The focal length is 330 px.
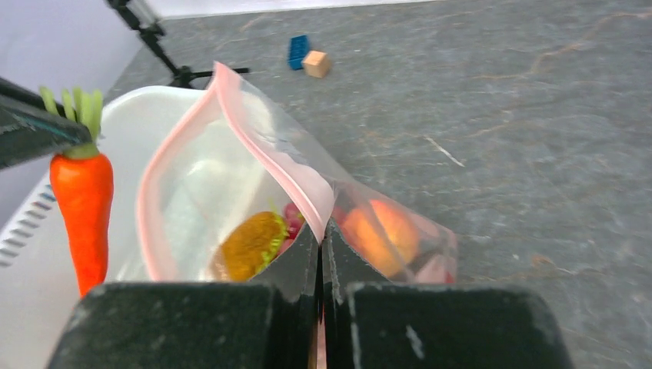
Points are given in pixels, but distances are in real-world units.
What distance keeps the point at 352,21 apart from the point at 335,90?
0.171 metres

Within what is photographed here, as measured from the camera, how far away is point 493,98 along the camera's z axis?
44.9cm

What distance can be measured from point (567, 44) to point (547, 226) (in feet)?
0.913

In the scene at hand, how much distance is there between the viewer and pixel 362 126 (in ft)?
1.603

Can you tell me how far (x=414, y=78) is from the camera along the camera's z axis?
50.5cm

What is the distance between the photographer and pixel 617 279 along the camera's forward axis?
315mm

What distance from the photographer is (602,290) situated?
1.030 feet

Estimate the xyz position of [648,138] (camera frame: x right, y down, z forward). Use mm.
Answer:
(362, -52, 369)

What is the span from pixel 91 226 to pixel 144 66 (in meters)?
0.610

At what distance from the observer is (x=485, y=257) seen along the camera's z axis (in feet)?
1.169

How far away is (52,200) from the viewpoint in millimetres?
399

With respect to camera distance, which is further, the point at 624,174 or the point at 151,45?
the point at 151,45

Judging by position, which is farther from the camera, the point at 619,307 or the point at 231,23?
the point at 231,23

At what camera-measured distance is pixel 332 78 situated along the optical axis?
0.554m

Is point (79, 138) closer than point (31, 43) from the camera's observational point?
Yes

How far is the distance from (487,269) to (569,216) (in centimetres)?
10.6

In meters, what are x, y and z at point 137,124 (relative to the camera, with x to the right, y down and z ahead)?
(-0.254, -0.084, 0.448)

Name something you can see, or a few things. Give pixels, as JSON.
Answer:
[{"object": "orange", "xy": [382, 228]}, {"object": "yellow fruit", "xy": [247, 246]}]
